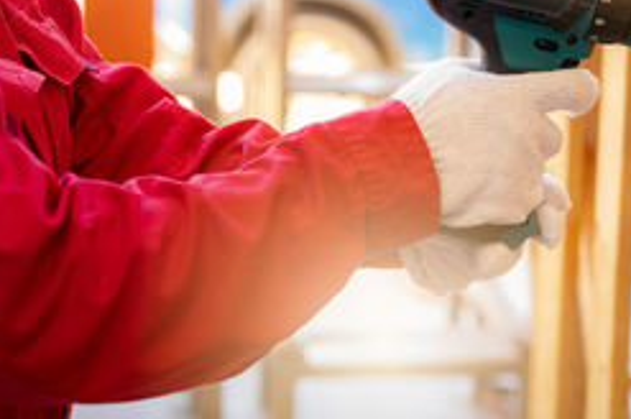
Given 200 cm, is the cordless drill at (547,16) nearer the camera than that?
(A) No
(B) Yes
B

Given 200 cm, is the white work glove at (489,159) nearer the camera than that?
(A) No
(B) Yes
B

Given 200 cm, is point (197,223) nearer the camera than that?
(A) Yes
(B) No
A

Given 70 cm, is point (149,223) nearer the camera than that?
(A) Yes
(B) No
B

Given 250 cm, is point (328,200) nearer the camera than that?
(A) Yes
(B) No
A

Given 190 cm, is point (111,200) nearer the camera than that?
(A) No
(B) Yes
B

